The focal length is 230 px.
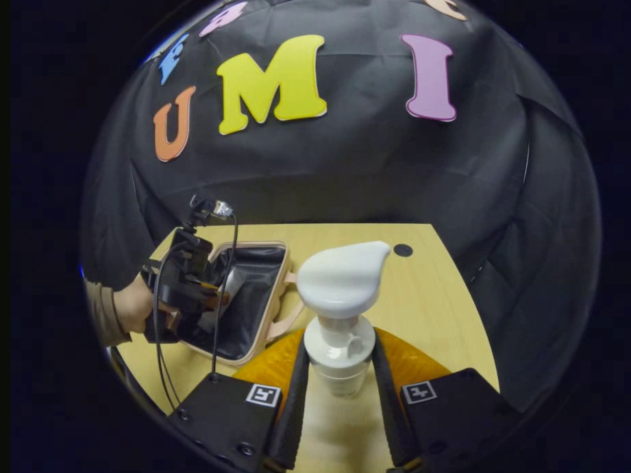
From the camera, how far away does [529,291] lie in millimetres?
568

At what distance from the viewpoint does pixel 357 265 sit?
0.094m

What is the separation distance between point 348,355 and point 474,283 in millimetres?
1154

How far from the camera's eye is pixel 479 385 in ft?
0.154

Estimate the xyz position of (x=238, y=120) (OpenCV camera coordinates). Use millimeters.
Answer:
(-253, -427, 605)

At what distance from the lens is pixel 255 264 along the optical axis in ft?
1.938

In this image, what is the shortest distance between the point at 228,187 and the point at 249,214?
0.449 ft

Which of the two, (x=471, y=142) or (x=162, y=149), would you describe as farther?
(x=162, y=149)

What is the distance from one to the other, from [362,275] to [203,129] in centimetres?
83.2

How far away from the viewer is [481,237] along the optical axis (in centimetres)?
74.2

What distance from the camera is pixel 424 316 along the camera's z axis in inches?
15.94

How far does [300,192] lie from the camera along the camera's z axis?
71.7 centimetres

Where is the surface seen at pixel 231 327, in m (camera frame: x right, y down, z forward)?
(-0.183, 0.213, 0.418)

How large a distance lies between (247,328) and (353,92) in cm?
72.1

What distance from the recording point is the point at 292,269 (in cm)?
58.2

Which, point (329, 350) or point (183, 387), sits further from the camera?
point (183, 387)

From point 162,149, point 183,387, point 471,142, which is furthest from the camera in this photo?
point 162,149

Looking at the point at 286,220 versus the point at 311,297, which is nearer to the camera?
the point at 311,297

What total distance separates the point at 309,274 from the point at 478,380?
0.288ft

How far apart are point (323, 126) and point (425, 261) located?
1.698 feet

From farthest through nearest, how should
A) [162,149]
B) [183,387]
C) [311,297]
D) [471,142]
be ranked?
[162,149] > [471,142] > [183,387] > [311,297]

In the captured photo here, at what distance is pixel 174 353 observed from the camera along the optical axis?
0.369 meters

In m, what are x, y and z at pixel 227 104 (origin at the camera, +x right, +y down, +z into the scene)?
(-0.299, -0.494, 0.575)
